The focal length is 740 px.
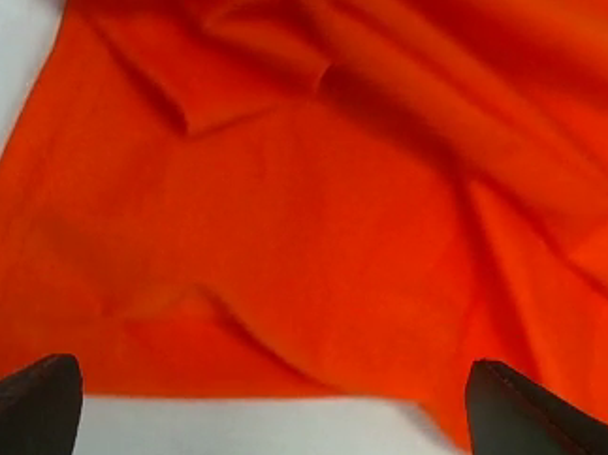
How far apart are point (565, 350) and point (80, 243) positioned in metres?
0.187

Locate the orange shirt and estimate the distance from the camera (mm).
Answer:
(418, 147), 262 mm

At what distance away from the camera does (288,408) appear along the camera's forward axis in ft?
0.835

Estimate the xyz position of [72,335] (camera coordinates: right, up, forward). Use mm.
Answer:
(-68, -32, 214)

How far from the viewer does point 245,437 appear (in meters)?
0.248

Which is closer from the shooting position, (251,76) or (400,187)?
(251,76)

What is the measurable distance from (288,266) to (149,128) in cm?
6.2

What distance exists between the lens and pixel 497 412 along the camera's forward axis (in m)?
0.124

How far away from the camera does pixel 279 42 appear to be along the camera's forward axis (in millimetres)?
214

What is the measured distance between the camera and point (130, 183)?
0.709ft

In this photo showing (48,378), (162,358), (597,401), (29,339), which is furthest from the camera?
(597,401)

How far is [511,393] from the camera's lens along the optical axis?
0.119m

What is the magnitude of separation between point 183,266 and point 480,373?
0.112 meters

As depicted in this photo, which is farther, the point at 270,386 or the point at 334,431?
the point at 334,431

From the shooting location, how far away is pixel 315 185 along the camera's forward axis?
9.60 inches

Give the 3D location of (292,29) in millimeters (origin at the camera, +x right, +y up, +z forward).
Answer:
(-3, 56, 214)

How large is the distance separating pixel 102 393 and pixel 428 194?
13.1cm

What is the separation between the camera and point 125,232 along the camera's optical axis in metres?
0.216
